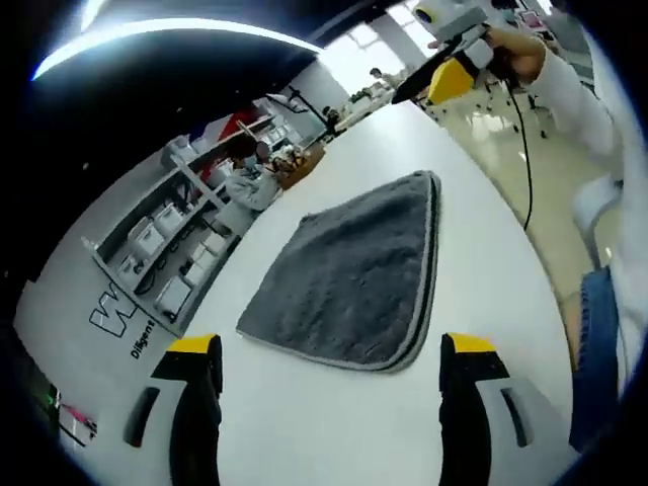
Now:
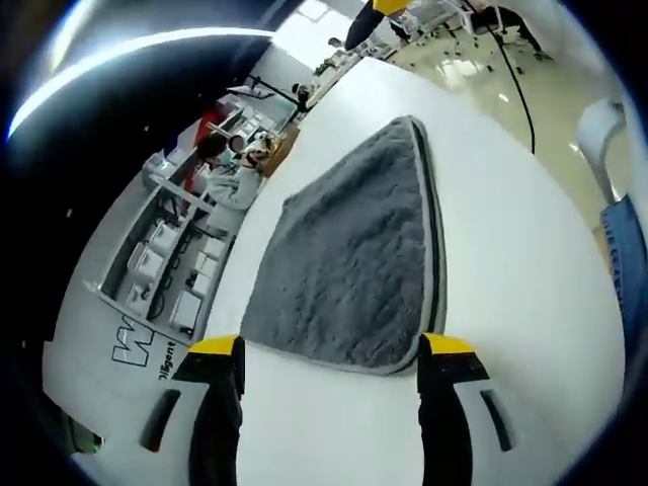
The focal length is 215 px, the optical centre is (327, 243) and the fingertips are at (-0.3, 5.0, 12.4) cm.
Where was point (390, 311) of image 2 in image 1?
[386, 321]
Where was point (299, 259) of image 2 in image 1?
[311, 271]
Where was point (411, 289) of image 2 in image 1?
[406, 307]
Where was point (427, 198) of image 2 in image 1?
[429, 244]
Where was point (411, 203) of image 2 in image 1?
[416, 245]
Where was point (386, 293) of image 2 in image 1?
[385, 307]
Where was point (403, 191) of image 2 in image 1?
[412, 234]
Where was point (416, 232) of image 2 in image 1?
[416, 268]
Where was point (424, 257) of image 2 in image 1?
[418, 287]
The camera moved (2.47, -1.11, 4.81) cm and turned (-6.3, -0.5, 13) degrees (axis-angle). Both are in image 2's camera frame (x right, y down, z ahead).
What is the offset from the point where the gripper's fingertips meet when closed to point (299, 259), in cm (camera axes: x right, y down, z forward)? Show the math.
In image 1: (311, 271)
Lens distortion: small
Corrected for the turn = (311, 271) rotated by (6.3, 0.5, -13) degrees = (317, 250)
Parallax in x = 317 − 299 = 18 px
Pixels from centre = 317 − 327 = -10 px
Depth = (focal length × move right − pixels from centre × move ahead) ÷ parallax = (215 × 2.47 − (-10) × 4.81) ÷ 18 = (531.05 − (-48.1)) ÷ 18 = 579.15 ÷ 18 = 32.2 cm
Right of the camera = (x − centre x) × depth ÷ focal length = (299 − 327) × 32.2 ÷ 215 = -4.2 cm
Down from the camera = (y − centre y) × depth ÷ focal length = (259 − 243) × 32.2 ÷ 215 = 2.4 cm
From the fingertips = (right, down, depth) − fingertips = (-4.2, 2.4, 32.2) − (-0.3, 5.0, 12.4) = (-3.9, -2.6, 19.8) cm
If I closed now, would that point be between the fingertips? no
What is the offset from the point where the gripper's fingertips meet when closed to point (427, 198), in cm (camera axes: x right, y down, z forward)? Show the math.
In image 1: (429, 244)
Lens distortion: small
Corrected for the turn = (429, 244) rotated by (6.3, 0.5, -13) degrees = (427, 197)
Parallax in y = 197 − 198 = -1 px, too small to triangulate
Depth ≈ 17.1 cm
Right of the camera ≈ 8.8 cm
Down from the camera ≈ -3.9 cm
From the fingertips = (right, down, depth) − fingertips = (8.8, -3.9, 17.1) − (-0.3, 5.0, 12.4) = (9.1, -8.9, 4.7) cm
If I closed now, would that point be between the fingertips? no
